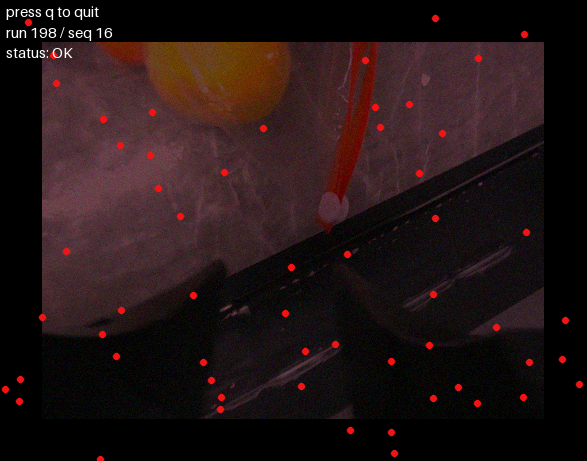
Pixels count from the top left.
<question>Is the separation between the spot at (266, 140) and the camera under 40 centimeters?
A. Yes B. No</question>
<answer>A</answer>
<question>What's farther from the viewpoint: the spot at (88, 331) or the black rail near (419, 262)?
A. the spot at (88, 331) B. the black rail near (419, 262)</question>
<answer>B</answer>
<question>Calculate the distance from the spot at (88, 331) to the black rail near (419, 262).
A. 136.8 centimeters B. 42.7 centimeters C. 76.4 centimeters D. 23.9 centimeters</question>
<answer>D</answer>
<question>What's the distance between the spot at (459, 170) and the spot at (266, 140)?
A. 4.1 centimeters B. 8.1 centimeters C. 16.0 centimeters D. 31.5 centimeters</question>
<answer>C</answer>
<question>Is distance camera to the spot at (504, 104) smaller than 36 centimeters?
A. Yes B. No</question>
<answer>A</answer>
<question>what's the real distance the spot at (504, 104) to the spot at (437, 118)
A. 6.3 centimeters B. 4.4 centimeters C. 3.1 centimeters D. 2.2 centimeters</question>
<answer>A</answer>
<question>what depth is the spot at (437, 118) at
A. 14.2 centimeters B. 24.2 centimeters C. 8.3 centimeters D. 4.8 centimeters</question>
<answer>B</answer>
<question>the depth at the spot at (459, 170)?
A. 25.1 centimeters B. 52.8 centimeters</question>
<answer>A</answer>
